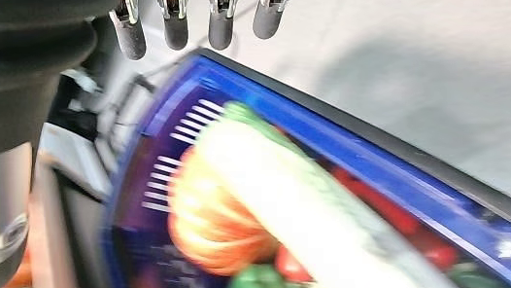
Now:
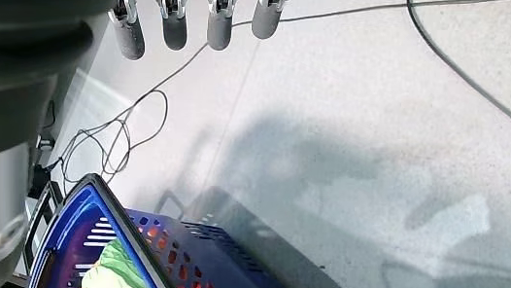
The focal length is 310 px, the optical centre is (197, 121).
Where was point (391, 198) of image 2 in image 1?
out of view
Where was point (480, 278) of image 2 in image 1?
out of view
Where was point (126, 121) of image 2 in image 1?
hidden
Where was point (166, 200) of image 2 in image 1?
hidden
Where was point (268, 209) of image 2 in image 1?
hidden
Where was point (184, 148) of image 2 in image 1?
hidden
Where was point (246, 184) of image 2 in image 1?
hidden
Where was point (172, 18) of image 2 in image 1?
on the gripper
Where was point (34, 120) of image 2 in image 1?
on the gripper
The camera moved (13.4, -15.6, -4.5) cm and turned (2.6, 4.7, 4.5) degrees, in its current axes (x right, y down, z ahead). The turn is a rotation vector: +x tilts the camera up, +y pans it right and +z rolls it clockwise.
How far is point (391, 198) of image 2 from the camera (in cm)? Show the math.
Same point in image 1: out of view, so can't triangulate
Depth ≈ 53.9 cm
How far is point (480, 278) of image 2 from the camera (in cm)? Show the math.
Same point in image 1: out of view, so can't triangulate
Depth ≈ 44.3 cm
